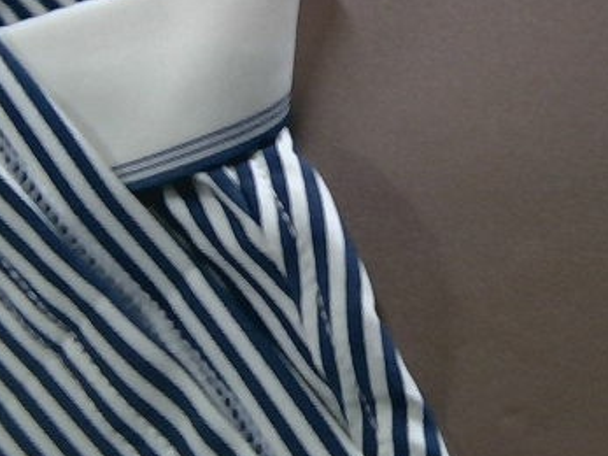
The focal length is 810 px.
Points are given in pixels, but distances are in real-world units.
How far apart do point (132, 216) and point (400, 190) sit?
0.176 feet

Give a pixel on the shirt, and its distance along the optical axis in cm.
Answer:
[67,395], 16.8 cm

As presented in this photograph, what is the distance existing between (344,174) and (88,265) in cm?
5.4

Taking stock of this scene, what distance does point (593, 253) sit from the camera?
0.152 metres

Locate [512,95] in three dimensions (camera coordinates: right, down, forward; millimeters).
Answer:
(41, -26, 158)

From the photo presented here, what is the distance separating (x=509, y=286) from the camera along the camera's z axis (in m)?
0.155

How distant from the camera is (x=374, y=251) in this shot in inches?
6.38

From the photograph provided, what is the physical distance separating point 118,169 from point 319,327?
2.02 inches

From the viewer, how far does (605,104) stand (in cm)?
15.4

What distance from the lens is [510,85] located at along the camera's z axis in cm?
15.8

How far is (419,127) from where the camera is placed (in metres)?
0.162

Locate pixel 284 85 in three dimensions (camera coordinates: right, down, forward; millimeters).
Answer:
(-4, -29, 162)

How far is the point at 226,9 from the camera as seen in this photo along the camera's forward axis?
159mm

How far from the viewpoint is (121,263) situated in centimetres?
16.6

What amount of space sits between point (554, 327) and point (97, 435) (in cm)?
9.2
